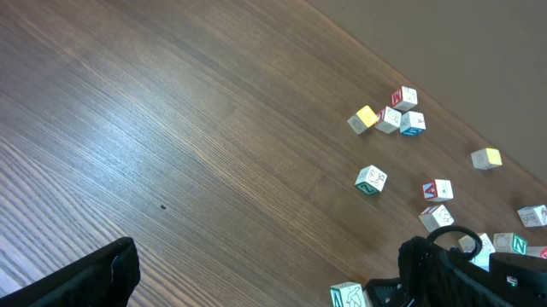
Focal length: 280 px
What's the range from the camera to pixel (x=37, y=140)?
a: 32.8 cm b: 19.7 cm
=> a
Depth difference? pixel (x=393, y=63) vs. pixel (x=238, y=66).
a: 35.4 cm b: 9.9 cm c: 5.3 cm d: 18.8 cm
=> b
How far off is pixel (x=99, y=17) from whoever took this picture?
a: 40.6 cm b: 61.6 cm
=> a
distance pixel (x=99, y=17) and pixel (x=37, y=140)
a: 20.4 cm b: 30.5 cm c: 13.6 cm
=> a
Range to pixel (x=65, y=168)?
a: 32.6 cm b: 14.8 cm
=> a
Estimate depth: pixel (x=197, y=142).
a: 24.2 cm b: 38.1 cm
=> b
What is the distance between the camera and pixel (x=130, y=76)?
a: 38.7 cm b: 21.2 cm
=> a
